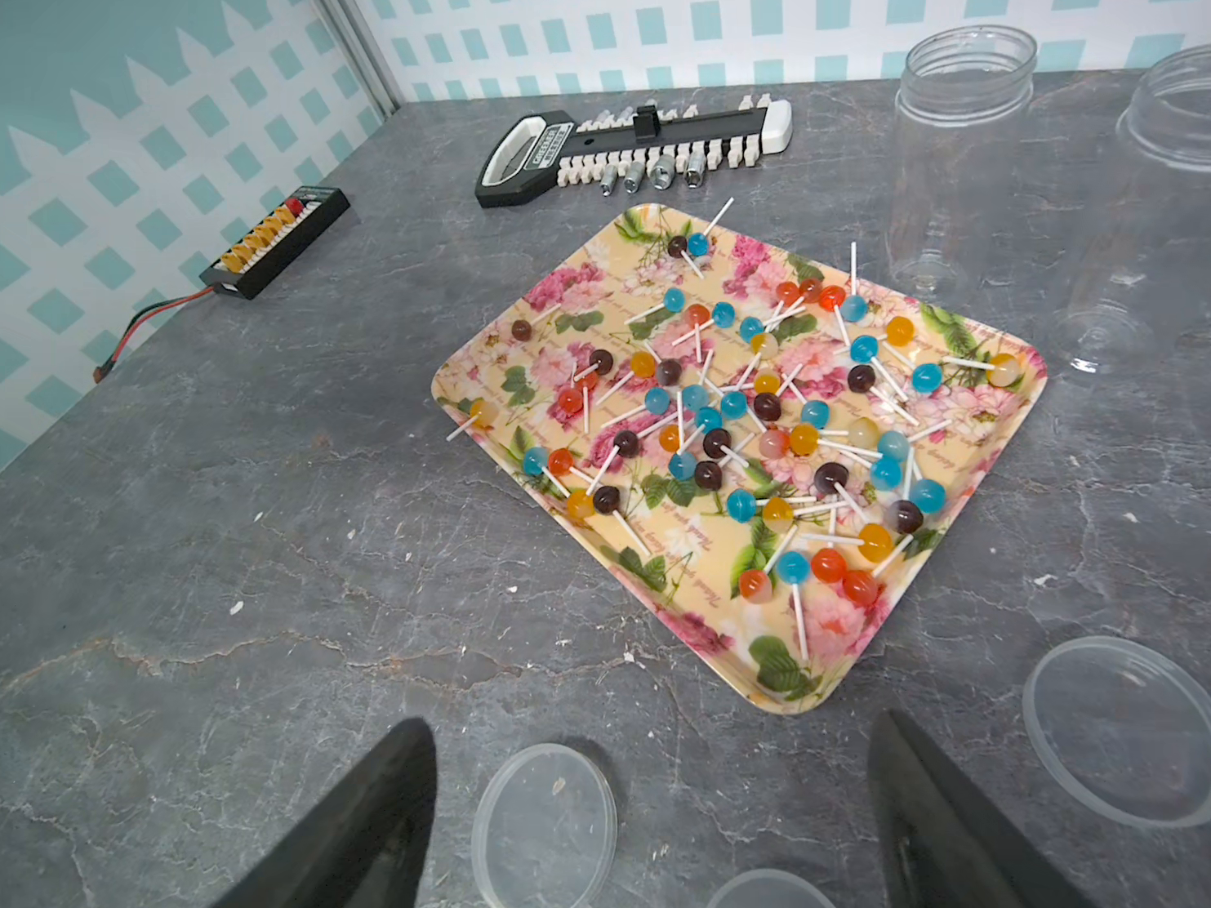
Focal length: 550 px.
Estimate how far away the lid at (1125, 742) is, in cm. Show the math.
True span ≈ 5.8 cm
Endpoints: (1077, 799), (1185, 672)
Span in the image = √((1185 - 1077)² + (799 - 672)²) = 167 px
Depth = focal length × true span / span in the image = 550 × 5.8 / 167 = 19.1 cm
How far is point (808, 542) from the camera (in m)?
0.251
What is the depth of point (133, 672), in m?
0.310
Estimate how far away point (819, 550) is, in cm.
23.8
